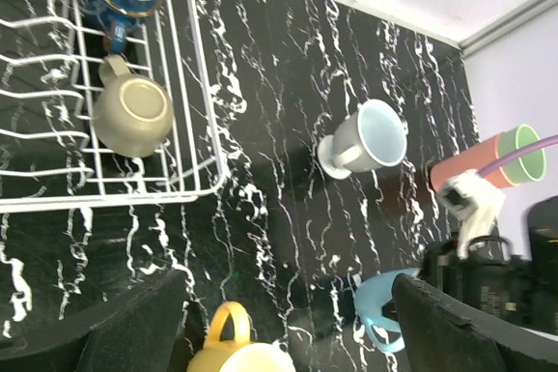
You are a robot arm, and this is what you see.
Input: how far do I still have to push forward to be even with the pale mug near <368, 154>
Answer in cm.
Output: Approx. 28.6 centimeters.
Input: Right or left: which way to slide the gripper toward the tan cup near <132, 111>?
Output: Left.
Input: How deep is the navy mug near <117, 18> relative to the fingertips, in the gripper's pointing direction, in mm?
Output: Approx. 283 millimeters.
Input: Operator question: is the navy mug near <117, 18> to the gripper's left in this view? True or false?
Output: True.
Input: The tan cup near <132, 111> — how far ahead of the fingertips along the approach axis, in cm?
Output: Approx. 20.3 centimeters.
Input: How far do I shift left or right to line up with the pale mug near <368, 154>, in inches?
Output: Right: 3.5 inches.
